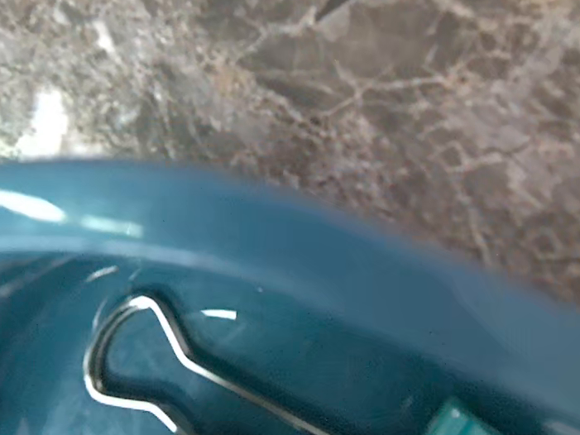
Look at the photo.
**Question:** Range to the spot at pixel (249, 424)?
**Answer:** Around 9.7cm.

**Question:** Kindly provide the distance between the spot at pixel (388, 183) and the spot at pixel (551, 50).
**Answer:** Roughly 3.5cm.

**Question:** Please tell me the depth of the spot at pixel (310, 389) as seen from the camera.
**Answer:** Roughly 9.6cm.

**Question:** How far away does the spot at pixel (223, 343) sit from the point where this was shot?
**Answer:** Close to 9.5cm.

